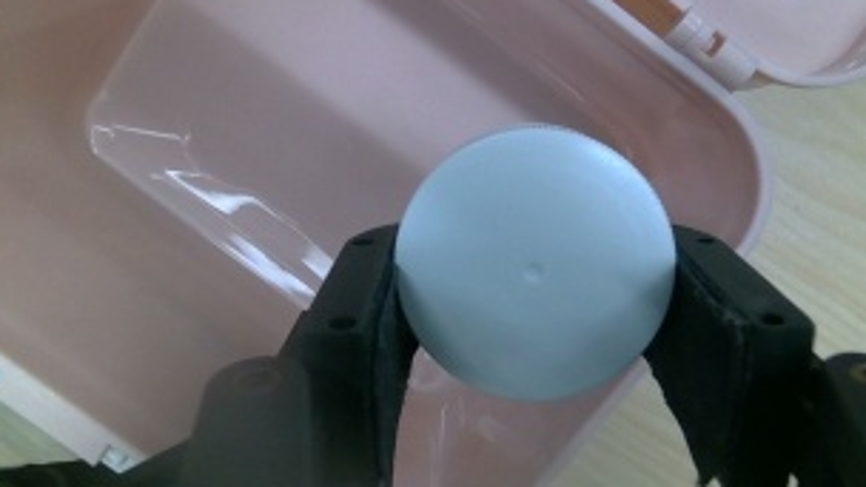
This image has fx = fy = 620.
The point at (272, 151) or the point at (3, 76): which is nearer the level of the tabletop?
The point at (272, 151)

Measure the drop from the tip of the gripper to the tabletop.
161mm

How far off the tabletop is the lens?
271mm

